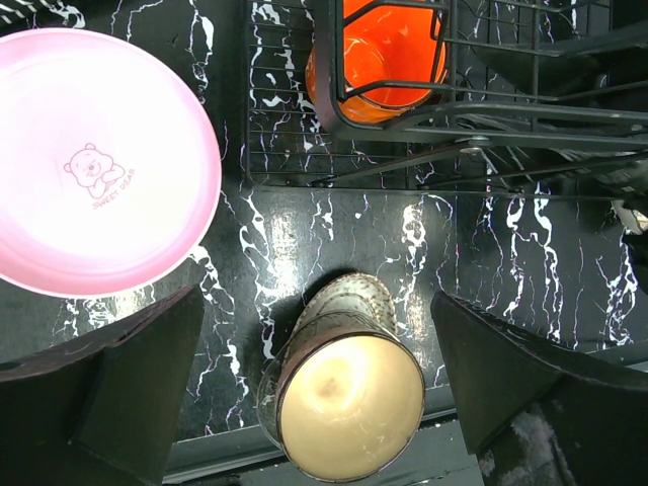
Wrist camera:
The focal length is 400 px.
Input: How far ahead of your fingertips is the orange cup, counting only the way the gripper faces? (in centimeters)
Output: 25.8cm
Input: Does the extended centerline of the gripper come within 3cm of the orange cup?
Output: no
